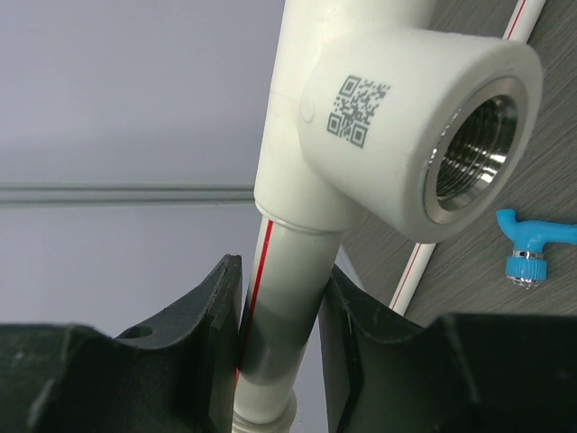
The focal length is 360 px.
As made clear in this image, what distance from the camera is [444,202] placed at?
78 millimetres

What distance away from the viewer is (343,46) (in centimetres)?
7.5

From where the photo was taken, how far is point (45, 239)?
0.535 meters

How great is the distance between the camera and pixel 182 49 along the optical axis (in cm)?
47.7

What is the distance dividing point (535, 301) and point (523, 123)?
1.330ft

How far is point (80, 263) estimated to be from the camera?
1.755ft

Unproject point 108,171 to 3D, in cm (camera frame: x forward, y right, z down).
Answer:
(59.3, -30.5, -7.9)

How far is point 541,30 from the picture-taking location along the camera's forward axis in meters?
0.379

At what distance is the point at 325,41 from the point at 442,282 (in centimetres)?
48.4

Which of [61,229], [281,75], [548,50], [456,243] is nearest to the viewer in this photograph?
[281,75]

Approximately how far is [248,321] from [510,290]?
40.9 cm

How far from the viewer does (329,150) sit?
0.252 feet

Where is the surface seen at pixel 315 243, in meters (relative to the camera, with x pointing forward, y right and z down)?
(0.099, 0.007, 0.007)

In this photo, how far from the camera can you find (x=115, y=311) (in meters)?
0.513

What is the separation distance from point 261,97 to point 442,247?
0.367 meters

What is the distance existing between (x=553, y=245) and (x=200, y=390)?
0.427 metres

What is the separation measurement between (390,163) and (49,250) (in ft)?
1.974

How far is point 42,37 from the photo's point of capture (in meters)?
0.409

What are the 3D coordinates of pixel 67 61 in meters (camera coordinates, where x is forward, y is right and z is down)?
(0.439, -0.279, -0.196)

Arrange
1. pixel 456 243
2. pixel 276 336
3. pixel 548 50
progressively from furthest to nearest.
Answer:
pixel 456 243 > pixel 548 50 > pixel 276 336

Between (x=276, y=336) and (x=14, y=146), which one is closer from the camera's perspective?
(x=276, y=336)

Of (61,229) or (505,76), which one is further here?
(61,229)

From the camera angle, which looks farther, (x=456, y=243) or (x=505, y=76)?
(x=456, y=243)
